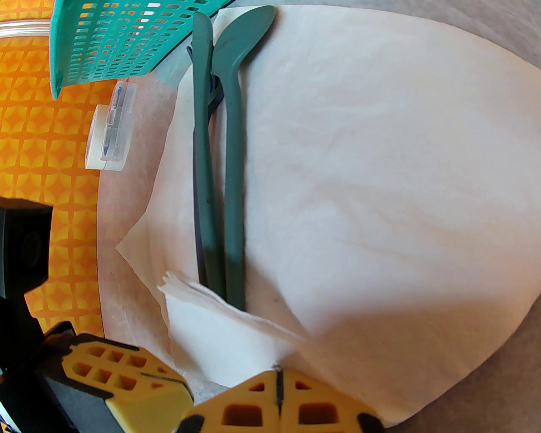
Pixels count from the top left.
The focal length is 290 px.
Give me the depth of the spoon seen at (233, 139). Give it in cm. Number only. 10.6
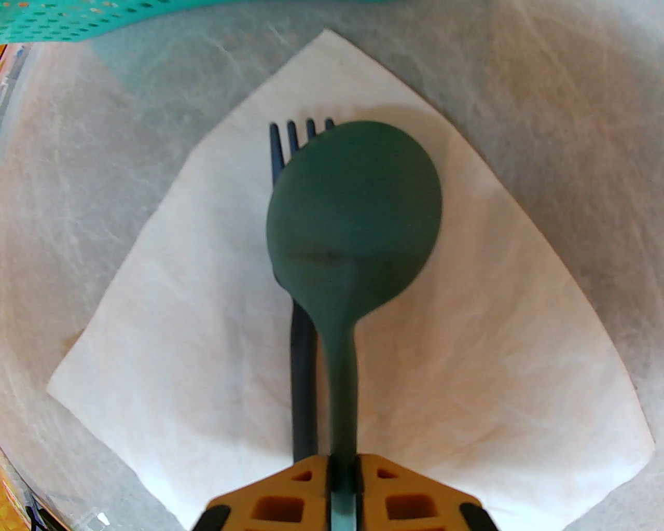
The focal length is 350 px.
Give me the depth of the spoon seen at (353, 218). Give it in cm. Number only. 7.5
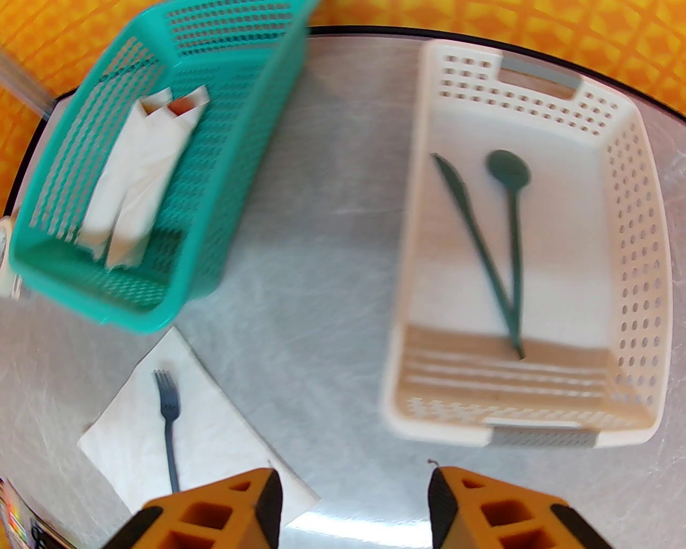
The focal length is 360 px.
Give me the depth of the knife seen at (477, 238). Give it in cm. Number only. 28.1
